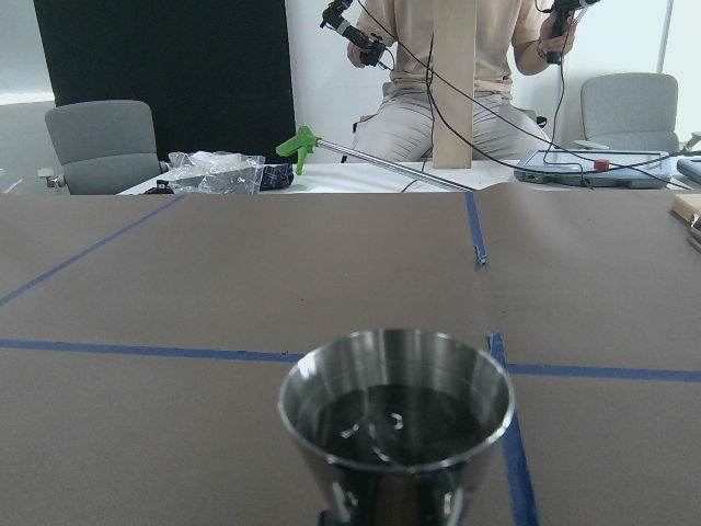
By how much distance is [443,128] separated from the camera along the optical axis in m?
1.209

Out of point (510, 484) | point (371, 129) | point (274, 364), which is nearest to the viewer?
point (510, 484)

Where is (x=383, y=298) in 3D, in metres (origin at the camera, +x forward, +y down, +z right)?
(0.401, 0.026, 0.026)

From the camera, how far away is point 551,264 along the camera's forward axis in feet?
1.449

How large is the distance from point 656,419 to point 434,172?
101.4cm

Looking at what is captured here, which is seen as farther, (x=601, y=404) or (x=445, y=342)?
(x=601, y=404)

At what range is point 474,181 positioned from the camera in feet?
3.711

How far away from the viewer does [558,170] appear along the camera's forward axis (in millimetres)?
1046

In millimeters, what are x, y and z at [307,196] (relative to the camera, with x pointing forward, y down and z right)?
(692, -94, -60)

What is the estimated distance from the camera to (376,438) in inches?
4.75

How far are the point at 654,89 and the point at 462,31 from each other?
1.504 meters

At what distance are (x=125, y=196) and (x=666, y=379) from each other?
71.5 cm

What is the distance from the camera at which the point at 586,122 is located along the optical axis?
2200 mm

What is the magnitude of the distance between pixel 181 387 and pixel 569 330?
254mm

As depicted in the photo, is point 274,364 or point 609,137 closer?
point 274,364

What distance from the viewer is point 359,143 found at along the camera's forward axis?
1504mm

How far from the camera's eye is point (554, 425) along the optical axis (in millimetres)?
259

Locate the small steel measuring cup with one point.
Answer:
[393, 437]
